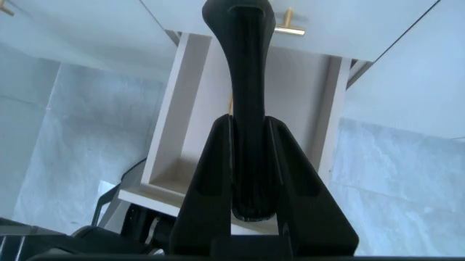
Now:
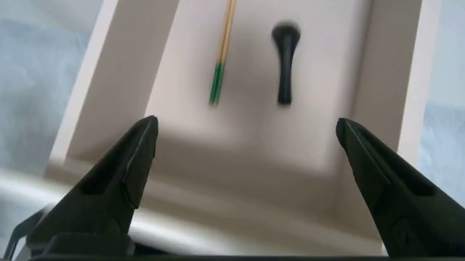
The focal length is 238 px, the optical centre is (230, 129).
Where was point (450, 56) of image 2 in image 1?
[394, 103]
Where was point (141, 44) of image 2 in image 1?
[182, 112]
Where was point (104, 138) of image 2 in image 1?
[165, 171]
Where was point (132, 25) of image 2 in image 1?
[179, 105]
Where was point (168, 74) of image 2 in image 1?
[198, 123]
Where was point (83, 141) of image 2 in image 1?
[157, 175]
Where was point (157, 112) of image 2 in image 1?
[191, 148]
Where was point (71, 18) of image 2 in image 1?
[124, 71]
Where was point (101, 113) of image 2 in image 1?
[164, 158]
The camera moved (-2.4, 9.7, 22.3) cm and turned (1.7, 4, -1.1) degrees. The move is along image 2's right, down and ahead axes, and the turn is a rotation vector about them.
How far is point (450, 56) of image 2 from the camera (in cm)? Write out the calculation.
In image 1: (394, 103)
Lens distortion: small
Without the rotation = (394, 103) rotated by (-1.7, -4, 1.1) degrees = (371, 114)
Disparity in x = 371 - 450 = -79 px
Pixels from centre = 371 - 230 = 141 px
Depth = (focal length · move right - pixels from centre · move ahead) / disparity = (238 · (-2.4) - 141 · 22.3) / (-79) = (-571.2 - 3144.3) / (-79) = -3715.5 / (-79) = 47.0 cm
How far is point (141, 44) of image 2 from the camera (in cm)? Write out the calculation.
In image 1: (182, 112)
Lens distortion: small
Without the rotation = (182, 112) rotated by (-1.7, -4, 1.1) degrees = (165, 118)
Disparity in y = 118 - 44 = 74 px
Pixels from centre = 118 - 129 = -11 px
Depth = (focal length · move down - pixels from centre · move ahead) / disparity = (238 · 9.7 - (-11) · 22.3) / 74 = (2308.6 - (-245.3)) / 74 = 2553.9 / 74 = 34.5 cm
